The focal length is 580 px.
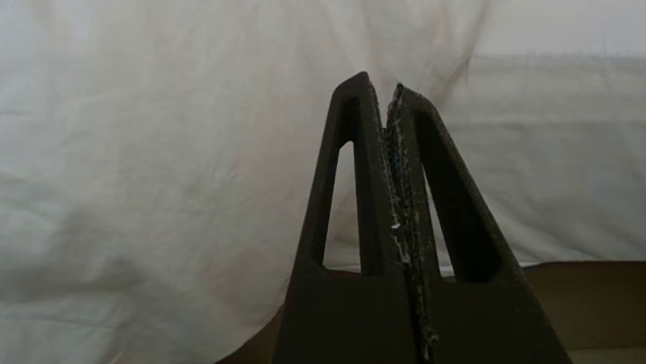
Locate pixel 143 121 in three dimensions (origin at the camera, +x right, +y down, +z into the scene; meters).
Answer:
(-0.092, -0.031, 0.301)

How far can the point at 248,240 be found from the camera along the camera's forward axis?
366 millimetres

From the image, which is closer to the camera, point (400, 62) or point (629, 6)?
point (400, 62)

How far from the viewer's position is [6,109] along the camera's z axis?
0.896 ft

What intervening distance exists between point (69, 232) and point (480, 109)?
1.050 ft

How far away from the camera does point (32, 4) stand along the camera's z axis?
287 mm

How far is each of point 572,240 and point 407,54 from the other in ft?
0.88

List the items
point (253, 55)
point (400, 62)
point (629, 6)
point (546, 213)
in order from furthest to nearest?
point (546, 213), point (629, 6), point (400, 62), point (253, 55)

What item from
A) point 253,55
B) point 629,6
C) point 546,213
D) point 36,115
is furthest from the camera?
point 546,213

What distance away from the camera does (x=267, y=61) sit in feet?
1.13

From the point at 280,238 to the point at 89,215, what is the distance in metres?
0.13

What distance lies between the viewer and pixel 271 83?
34.6 centimetres

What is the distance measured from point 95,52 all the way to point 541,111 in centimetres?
34.2

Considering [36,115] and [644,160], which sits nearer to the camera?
[36,115]

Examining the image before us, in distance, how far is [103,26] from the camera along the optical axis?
11.62 inches

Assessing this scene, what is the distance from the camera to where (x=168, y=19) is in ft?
1.03

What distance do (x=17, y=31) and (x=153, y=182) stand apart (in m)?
0.10

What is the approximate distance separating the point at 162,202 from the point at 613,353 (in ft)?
2.60

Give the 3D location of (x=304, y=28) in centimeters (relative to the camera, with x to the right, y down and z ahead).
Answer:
(-1.2, -9.7, 36.3)

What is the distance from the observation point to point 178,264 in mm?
335

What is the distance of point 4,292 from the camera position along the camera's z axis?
0.964 ft

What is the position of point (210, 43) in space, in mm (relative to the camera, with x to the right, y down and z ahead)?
(-63, -78, 325)

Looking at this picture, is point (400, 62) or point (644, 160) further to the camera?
point (644, 160)
